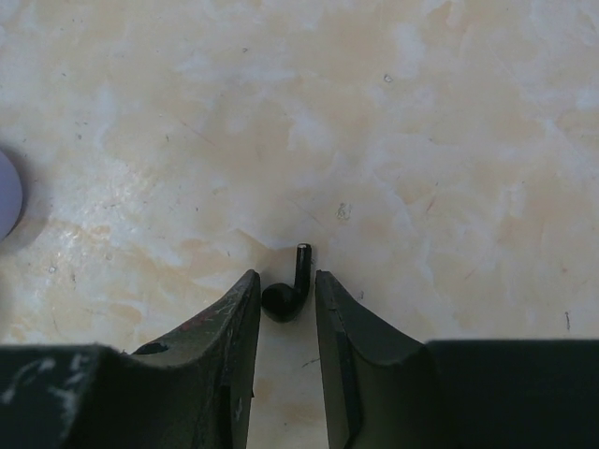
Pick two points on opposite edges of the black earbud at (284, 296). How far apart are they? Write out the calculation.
Physical size ≈ 2.8 cm
Edge pixels: (270, 316), (311, 261)
Size in pixels = √((311 − 270)² + (316 − 261)²) = 69 px
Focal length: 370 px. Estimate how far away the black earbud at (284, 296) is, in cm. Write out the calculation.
Distance = focal length × physical size ÷ size in pixels = 370 × 2.8 ÷ 69 = 15.0 cm
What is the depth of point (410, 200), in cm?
15.6
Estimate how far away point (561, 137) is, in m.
0.159
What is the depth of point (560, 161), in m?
0.158
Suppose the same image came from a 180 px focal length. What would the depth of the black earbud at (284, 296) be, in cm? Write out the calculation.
Distance = focal length × physical size ÷ size in pixels = 180 × 2.8 ÷ 69 = 7.3 cm
